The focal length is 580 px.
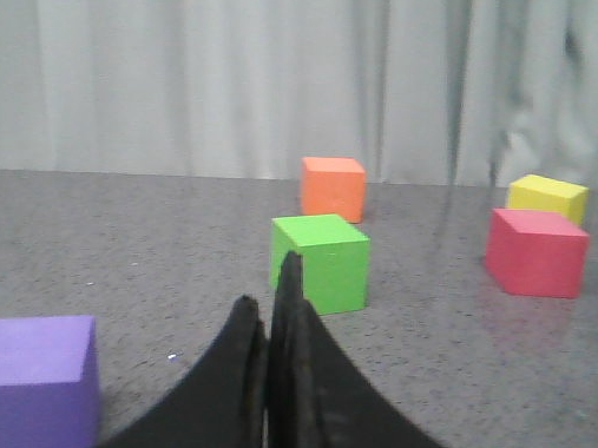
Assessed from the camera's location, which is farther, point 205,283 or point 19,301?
point 205,283

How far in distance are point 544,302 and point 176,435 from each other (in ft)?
1.638

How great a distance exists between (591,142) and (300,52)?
1.426ft

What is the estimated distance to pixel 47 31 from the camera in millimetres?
690

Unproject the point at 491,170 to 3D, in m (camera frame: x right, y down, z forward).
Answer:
(0.275, -0.077, 0.839)

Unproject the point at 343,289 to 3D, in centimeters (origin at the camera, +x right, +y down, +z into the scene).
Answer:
(3.5, 5.1, 45.8)

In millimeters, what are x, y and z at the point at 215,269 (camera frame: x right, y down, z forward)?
(-76, 41, 520)

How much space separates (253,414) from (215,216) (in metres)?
0.567

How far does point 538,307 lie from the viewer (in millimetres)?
502

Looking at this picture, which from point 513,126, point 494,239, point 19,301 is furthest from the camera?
point 513,126

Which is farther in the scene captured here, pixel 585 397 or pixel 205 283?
pixel 205 283

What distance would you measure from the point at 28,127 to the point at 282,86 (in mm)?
330

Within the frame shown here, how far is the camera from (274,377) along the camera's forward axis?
0.114 metres

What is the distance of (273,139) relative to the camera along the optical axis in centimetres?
77.7

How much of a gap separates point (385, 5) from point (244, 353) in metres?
0.718

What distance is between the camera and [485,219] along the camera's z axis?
2.299 feet

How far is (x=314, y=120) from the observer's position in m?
0.775

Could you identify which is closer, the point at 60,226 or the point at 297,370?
the point at 297,370

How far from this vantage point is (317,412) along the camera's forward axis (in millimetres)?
77

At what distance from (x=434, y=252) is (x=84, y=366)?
1.296 ft

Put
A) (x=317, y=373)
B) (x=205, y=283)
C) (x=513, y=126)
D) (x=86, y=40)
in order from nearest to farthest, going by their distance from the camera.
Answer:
(x=317, y=373)
(x=205, y=283)
(x=86, y=40)
(x=513, y=126)

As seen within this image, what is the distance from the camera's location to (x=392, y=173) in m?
0.811

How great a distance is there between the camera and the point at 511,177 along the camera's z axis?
2.765ft
